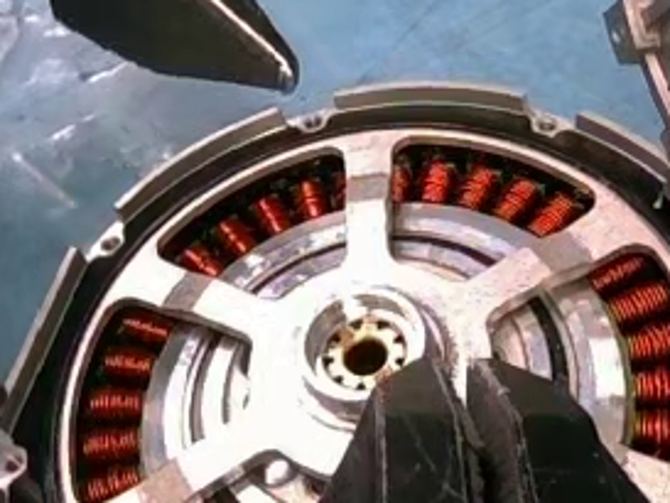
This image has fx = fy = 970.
Query: Of the hub at [359, 347] and the spot at [440, 74], is the latter farther from the camera? Return a boolean.
Result: true
Query: Of the spot at [18, 214] and the spot at [526, 347], is the latter farther from the camera? Return a boolean.
Result: false
Query: Of the spot at [526, 207] and the spot at [8, 190], is the latter farther from the camera? Return a boolean.
Result: true
Query: What's the z-distance of the spot at [290, 388] from the camera? Round it.
Result: 12 centimeters
Query: Estimate the camera's range to the spot at [219, 499]. Round it.
Result: 11 centimeters
Query: If you stretched a string from the hub at [359, 347] straight to the spot at [526, 207], how long would it be? Round it.
Result: 3 centimeters
